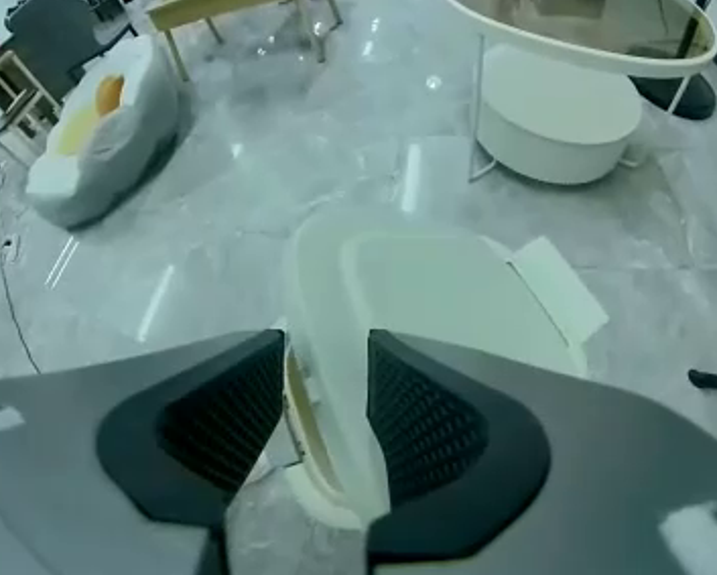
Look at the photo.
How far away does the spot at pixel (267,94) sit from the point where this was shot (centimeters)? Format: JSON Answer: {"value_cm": 107.1}
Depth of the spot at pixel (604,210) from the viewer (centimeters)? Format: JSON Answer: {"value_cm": 67.1}
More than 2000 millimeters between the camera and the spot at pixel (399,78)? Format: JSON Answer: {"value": false}
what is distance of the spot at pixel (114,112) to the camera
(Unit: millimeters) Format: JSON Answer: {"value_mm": 738}
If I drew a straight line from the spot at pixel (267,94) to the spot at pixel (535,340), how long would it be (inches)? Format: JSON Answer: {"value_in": 51.2}
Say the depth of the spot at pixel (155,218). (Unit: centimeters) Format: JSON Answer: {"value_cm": 93.2}
